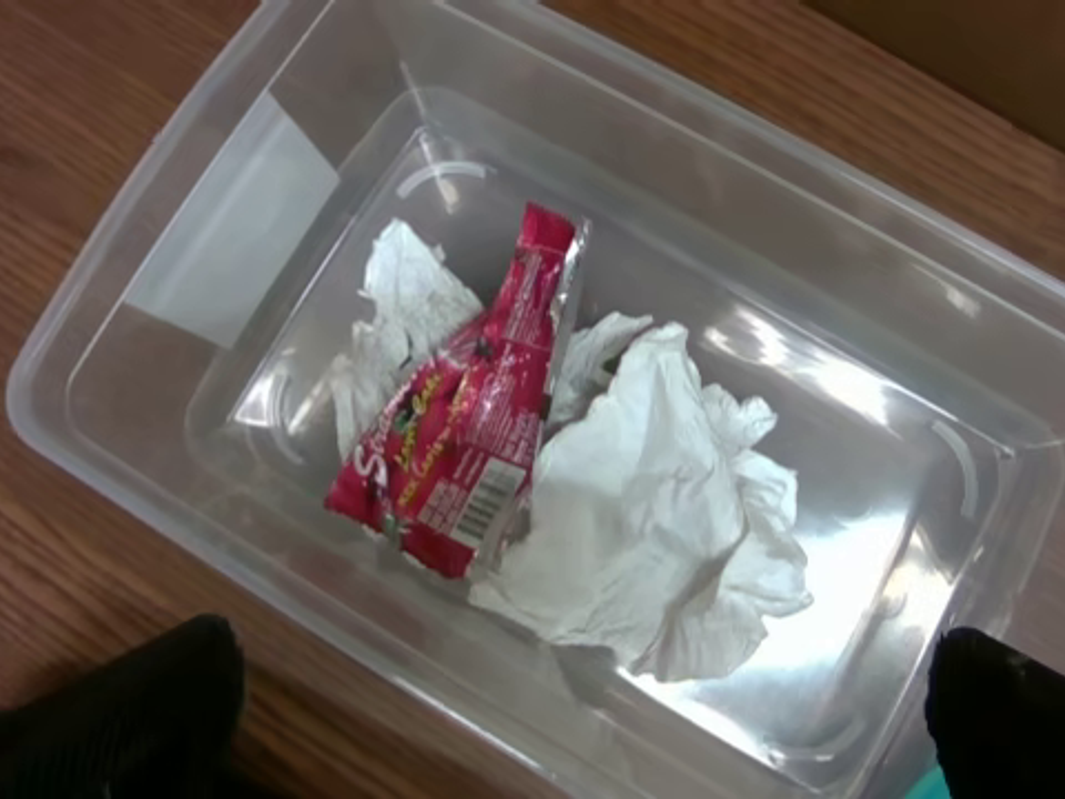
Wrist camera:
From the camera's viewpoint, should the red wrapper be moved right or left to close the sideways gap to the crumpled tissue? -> Right.
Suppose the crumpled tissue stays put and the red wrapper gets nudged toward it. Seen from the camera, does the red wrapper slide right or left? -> Right.
